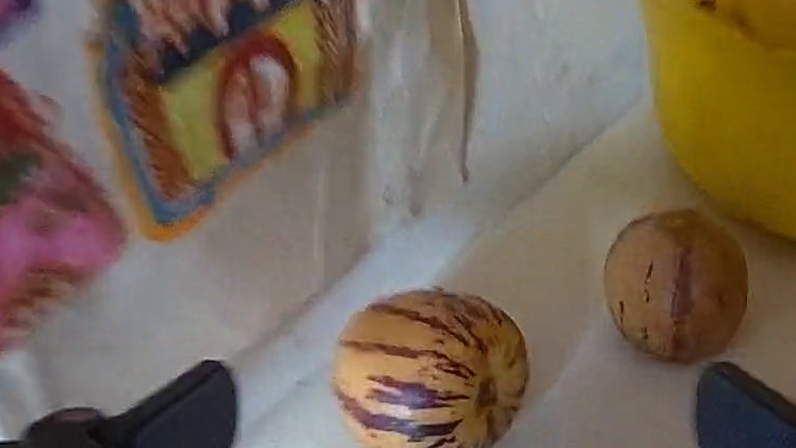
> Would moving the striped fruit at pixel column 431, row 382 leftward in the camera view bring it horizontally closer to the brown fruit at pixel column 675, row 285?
No
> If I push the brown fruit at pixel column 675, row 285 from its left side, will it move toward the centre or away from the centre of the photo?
Away from the centre
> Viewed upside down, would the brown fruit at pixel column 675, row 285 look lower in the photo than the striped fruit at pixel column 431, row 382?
Yes
